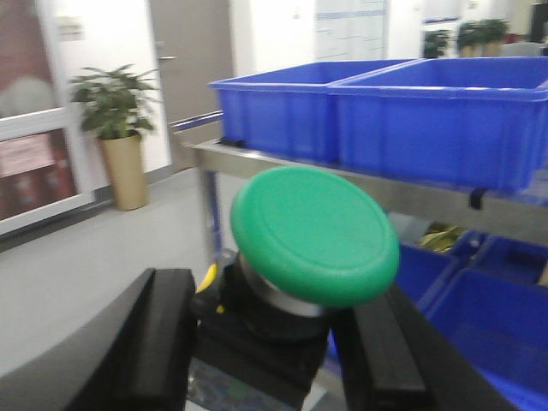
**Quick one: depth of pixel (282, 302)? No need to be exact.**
Roughly 10 cm.

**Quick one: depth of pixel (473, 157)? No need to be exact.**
Roughly 67 cm.

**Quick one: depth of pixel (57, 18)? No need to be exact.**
Roughly 289 cm.

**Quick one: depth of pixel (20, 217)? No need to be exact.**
Roughly 278 cm.

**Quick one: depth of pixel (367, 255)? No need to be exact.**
Roughly 9 cm.

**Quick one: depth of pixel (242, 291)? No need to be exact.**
Roughly 10 cm.

